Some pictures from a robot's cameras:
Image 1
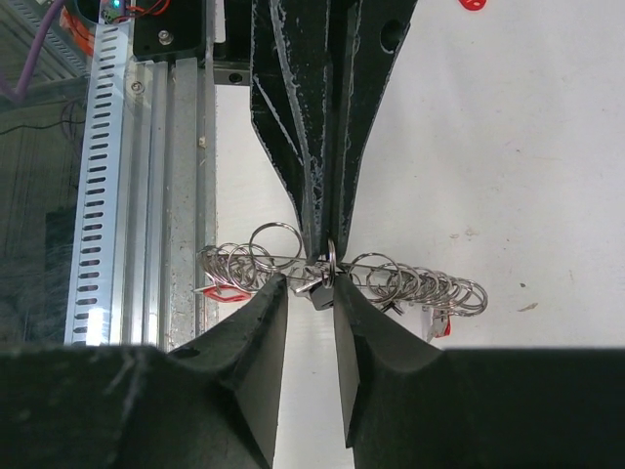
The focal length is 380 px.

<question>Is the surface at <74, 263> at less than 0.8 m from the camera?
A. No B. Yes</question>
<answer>B</answer>
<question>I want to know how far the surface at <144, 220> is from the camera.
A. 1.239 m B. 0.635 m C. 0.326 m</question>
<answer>C</answer>
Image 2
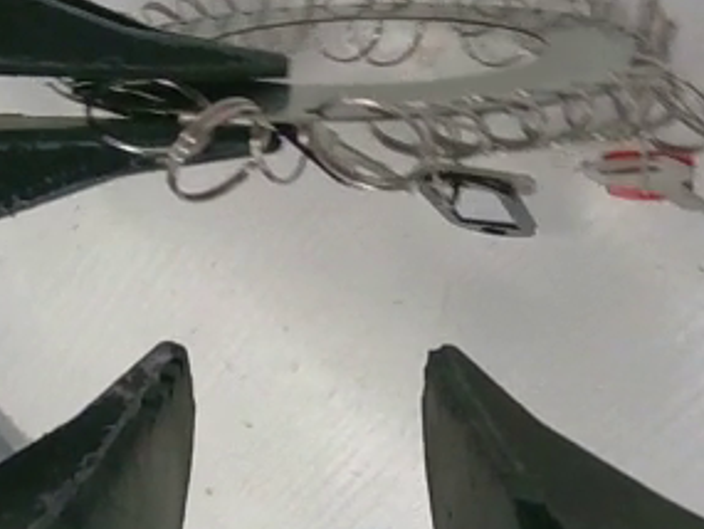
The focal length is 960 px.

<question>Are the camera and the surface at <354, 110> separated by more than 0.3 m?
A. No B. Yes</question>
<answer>A</answer>
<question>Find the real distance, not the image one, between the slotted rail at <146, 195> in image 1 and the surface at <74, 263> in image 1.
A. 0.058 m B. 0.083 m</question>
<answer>B</answer>
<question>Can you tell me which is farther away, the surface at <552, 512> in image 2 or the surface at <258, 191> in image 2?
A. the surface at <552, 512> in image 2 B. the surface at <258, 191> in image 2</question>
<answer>B</answer>
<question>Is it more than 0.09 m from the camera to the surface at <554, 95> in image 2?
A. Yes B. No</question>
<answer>A</answer>
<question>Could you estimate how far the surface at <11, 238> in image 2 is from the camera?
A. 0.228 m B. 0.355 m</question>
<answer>B</answer>
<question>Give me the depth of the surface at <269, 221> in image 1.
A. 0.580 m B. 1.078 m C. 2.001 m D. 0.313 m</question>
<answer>D</answer>
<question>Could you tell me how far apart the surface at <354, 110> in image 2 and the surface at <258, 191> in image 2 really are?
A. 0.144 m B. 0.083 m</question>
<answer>A</answer>
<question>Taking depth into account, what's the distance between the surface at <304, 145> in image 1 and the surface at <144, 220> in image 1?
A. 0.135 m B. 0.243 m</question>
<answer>B</answer>
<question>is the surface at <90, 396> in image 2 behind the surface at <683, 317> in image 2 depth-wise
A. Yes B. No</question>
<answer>A</answer>
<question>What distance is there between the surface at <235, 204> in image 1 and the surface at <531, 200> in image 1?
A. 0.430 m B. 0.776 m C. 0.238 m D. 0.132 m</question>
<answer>C</answer>
